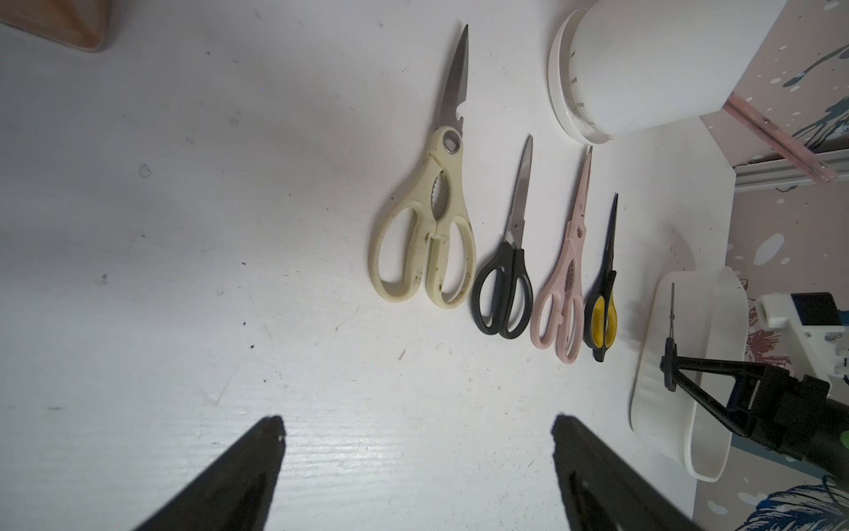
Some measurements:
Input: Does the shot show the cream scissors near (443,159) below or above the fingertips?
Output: The cream scissors near (443,159) appears above the fingertips in the shot.
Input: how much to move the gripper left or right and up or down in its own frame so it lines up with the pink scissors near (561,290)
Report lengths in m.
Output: To line the gripper up with the pink scissors near (561,290) in its own frame, it should move 0.139 m to the right and 0.069 m down.
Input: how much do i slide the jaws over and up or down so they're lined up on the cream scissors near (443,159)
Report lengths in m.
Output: To aim the arm at the cream scissors near (443,159), jog it 0.017 m to the right and 0.053 m up.
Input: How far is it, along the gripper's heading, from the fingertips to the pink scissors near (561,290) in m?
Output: The gripper's remaining advance to be level with the pink scissors near (561,290) is 0.186 m.
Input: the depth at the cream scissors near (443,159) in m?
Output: From where the picture was taken, the cream scissors near (443,159) are about 0.209 m away.
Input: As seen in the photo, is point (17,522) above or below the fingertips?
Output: Point (17,522) appears below the fingertips in the photo.
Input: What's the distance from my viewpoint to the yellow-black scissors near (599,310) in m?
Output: The image puts the yellow-black scissors near (599,310) at a depth of 0.326 m.
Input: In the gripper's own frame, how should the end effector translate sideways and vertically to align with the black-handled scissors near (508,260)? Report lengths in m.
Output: The alignment correction needed for the black-handled scissors near (508,260) in the end effector's frame is 0.074 m to the right and 0.025 m down.
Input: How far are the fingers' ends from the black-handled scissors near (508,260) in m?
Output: From the fingertips, the distance to the black-handled scissors near (508,260) comes to 0.179 m.
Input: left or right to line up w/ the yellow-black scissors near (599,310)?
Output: From the hand's current position, the yellow-black scissors near (599,310) are to the right.
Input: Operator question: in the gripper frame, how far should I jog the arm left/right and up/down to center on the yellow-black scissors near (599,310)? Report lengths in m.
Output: To center the yellow-black scissors near (599,310) on the tool axis, the gripper moves 0.197 m to the right and 0.106 m down.
